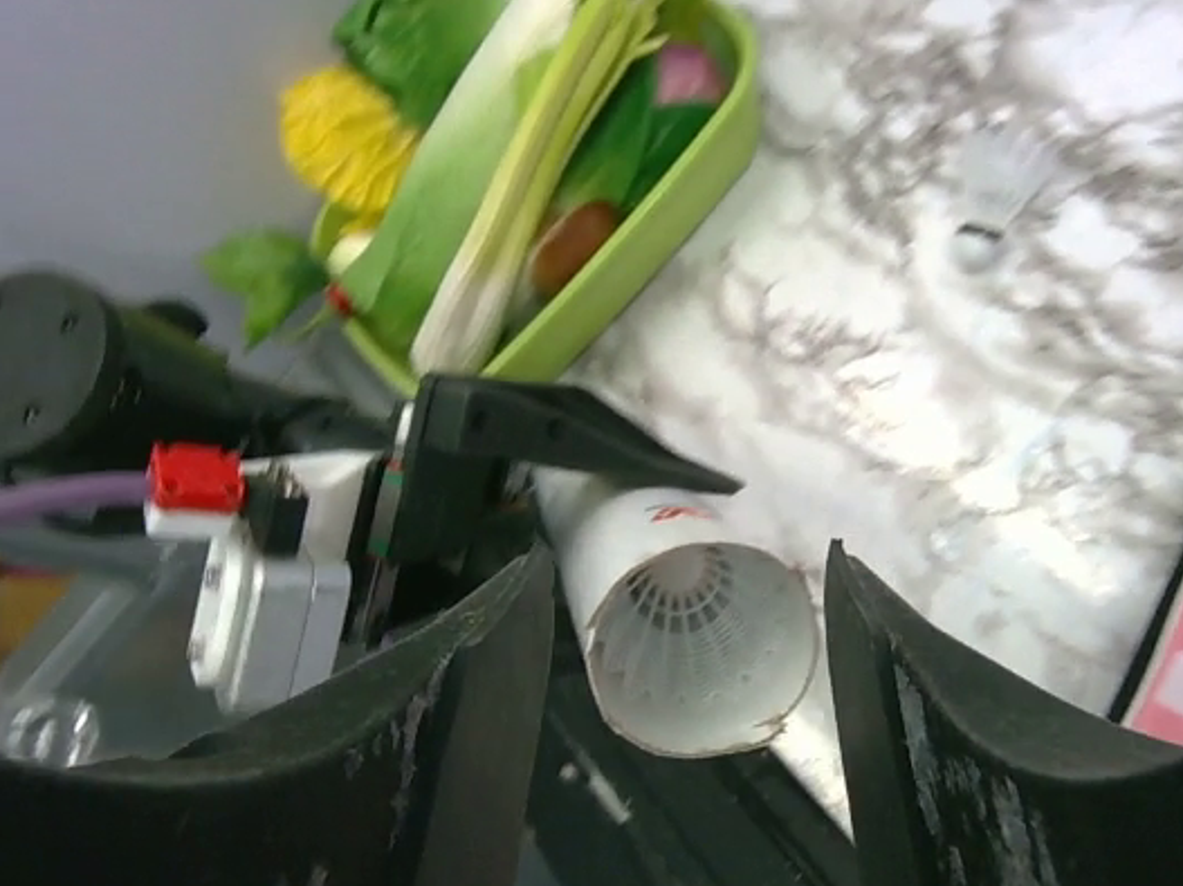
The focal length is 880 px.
1. Length of the small white feathered shuttlecock (longest side)? Report lengths in centimetres. Number only.
8.3
2. I want to know how far the small white feathered shuttlecock at pixel (1009, 162) is from the green tray at pixel (719, 155). Report lengths in centimetres. Number only.
19.2
